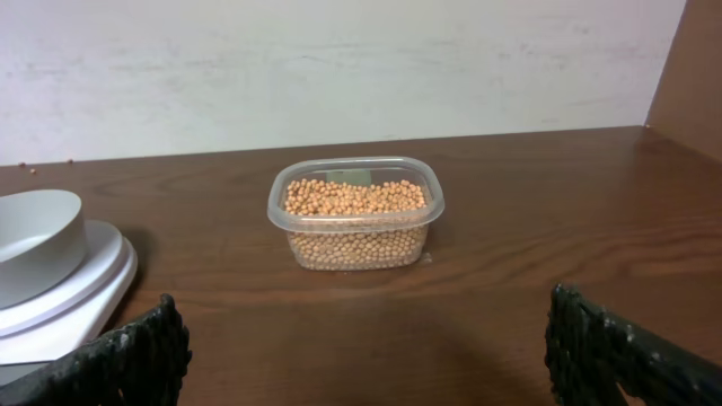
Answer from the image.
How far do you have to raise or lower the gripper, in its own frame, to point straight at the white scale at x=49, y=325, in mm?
You'd move 132mm down.
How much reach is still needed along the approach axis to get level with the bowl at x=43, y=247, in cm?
15.6cm.
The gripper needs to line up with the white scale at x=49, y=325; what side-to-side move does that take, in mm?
From here, 238mm left.
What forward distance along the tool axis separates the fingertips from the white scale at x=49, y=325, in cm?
Around 14.0cm to go.
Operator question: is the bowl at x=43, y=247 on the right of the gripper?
No
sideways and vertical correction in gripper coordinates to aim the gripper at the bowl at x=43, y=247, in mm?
It's 233mm left and 71mm down.
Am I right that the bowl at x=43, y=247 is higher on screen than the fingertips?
Yes.
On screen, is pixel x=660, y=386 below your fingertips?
Yes.
